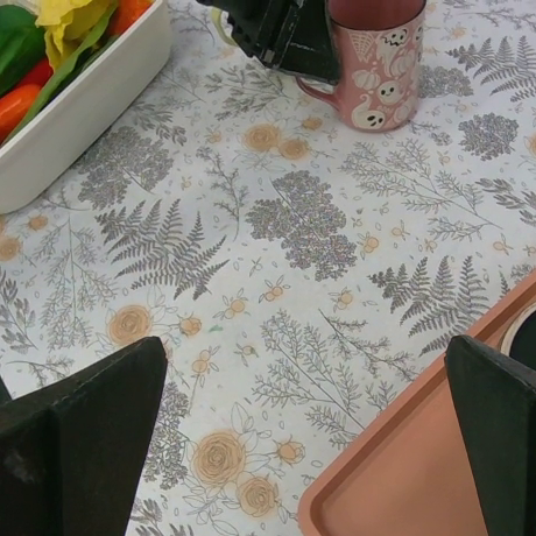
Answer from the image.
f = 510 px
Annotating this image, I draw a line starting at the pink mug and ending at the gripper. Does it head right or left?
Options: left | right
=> left
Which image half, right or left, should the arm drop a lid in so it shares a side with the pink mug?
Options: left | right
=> right
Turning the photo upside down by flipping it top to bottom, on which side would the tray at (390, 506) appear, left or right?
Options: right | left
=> right
